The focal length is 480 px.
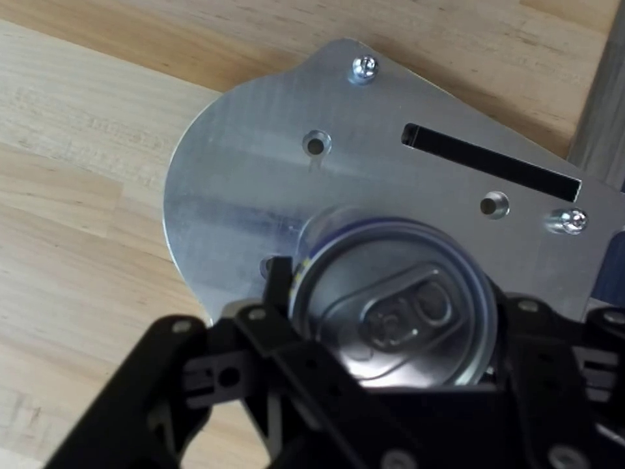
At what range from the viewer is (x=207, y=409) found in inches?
4.66

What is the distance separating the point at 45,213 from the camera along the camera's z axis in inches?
10.17

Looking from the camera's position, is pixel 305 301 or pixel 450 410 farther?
pixel 305 301

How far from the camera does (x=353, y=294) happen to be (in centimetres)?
14.3

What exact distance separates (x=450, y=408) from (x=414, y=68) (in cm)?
21.8

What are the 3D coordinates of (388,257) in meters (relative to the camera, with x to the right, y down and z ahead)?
(0.023, 0.007, 0.146)

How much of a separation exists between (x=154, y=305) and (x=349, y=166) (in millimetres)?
132

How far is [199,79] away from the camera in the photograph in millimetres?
262

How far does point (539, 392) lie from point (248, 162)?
0.614 ft

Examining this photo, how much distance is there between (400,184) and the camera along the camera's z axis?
0.256 meters

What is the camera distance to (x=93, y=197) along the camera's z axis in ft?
0.852

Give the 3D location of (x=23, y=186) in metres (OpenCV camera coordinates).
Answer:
(-0.162, -0.027, 0.257)

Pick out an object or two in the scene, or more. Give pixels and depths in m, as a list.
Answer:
- plate (243, 163): 0.248 m

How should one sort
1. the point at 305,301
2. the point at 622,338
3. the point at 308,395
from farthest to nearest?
the point at 305,301 → the point at 622,338 → the point at 308,395

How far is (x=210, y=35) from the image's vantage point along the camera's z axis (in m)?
0.262

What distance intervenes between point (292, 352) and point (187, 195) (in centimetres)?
16.3

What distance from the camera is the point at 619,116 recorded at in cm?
111.9

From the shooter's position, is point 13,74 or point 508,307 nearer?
point 508,307
